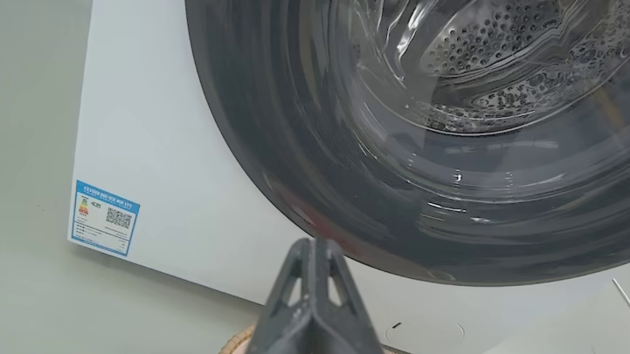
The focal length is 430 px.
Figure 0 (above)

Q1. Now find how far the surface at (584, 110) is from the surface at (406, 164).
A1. 0.16 m

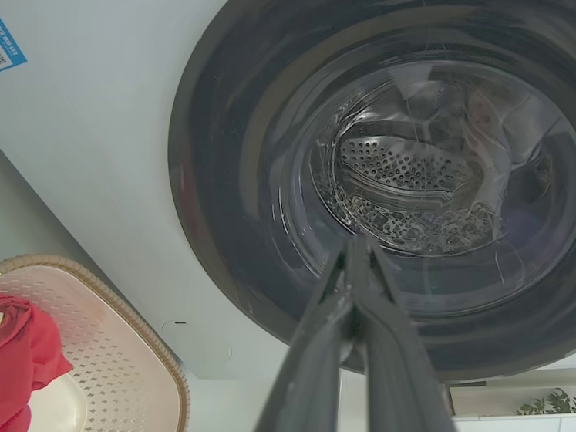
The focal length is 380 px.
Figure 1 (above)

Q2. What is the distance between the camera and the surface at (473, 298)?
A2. 0.42 m

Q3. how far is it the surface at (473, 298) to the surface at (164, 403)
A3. 0.40 m

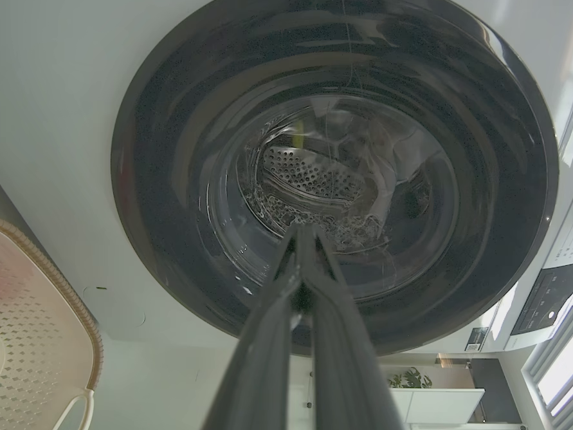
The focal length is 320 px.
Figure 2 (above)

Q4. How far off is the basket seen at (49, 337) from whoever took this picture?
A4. 0.43 m

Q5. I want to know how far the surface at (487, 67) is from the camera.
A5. 0.27 m

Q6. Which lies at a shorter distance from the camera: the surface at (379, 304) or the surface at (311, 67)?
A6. the surface at (311, 67)

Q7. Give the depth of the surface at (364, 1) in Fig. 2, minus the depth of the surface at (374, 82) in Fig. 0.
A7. -0.13 m

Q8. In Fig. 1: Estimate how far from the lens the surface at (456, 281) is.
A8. 0.43 m

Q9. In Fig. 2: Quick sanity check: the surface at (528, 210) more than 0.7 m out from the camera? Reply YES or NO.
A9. NO

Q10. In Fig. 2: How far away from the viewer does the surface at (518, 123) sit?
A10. 0.29 m

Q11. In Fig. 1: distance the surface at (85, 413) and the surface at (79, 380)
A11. 0.04 m

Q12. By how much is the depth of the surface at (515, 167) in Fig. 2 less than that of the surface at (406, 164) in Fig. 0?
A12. 0.10 m

